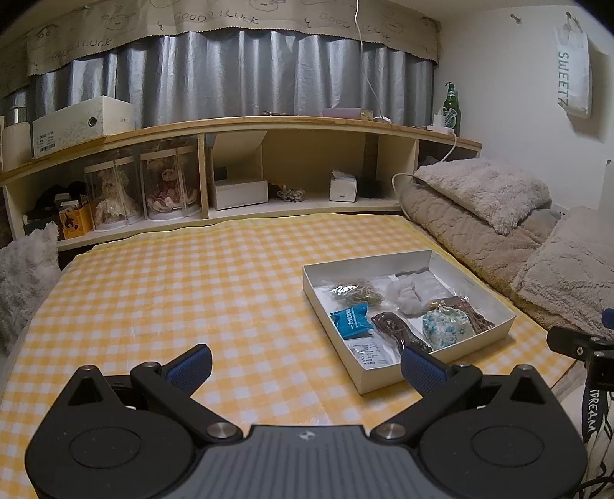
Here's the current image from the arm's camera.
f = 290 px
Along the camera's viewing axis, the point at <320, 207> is 88 cm out.
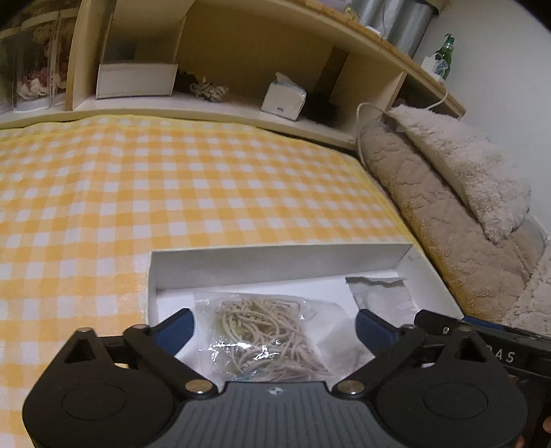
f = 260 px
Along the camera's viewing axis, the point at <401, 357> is 7 cm out.
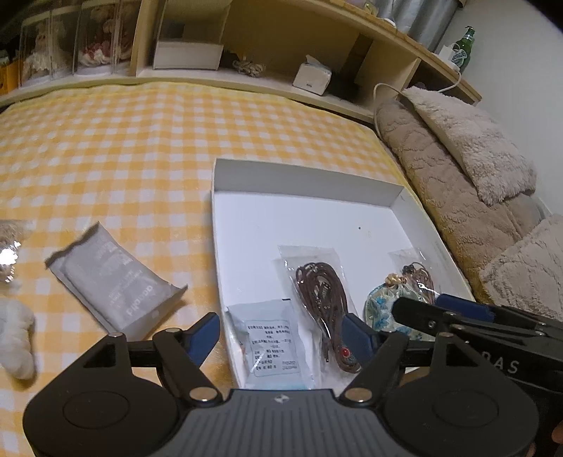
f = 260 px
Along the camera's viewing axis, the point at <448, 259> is 33 cm out.
